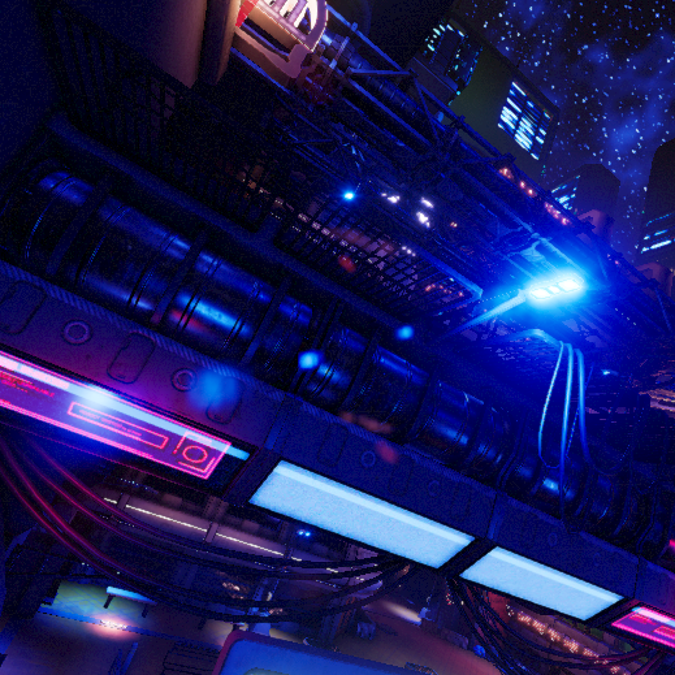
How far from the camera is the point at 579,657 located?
10298 millimetres

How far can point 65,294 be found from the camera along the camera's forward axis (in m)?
6.15

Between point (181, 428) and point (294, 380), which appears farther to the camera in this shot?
point (294, 380)

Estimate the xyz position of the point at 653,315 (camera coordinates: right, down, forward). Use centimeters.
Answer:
(1568, -107, 1958)

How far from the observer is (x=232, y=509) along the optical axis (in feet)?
85.7

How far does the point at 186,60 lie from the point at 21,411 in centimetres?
857

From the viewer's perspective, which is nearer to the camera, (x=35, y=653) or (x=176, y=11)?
(x=176, y=11)

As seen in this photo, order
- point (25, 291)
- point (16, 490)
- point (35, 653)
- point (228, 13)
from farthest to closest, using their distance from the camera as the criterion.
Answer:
point (35, 653), point (228, 13), point (16, 490), point (25, 291)

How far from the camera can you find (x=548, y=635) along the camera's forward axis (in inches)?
1369

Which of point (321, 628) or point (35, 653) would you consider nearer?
point (35, 653)

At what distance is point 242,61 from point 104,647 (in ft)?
77.0

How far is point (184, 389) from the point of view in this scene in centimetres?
652

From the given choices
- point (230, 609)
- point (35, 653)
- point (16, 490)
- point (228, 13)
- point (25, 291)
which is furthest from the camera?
point (230, 609)

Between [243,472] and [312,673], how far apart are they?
299 cm

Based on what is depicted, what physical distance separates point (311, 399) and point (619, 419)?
6507mm

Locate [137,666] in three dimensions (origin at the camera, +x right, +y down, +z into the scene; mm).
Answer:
(-7944, 13209, 17008)

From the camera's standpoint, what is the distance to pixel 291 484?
7.40m

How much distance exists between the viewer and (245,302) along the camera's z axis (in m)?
7.24

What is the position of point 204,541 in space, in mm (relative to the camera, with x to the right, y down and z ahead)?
(-7447, 11668, 24052)

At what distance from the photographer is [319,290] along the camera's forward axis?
7688mm

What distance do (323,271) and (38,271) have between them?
4.40m

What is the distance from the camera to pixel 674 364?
72.8 feet

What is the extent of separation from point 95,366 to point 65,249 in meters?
1.74
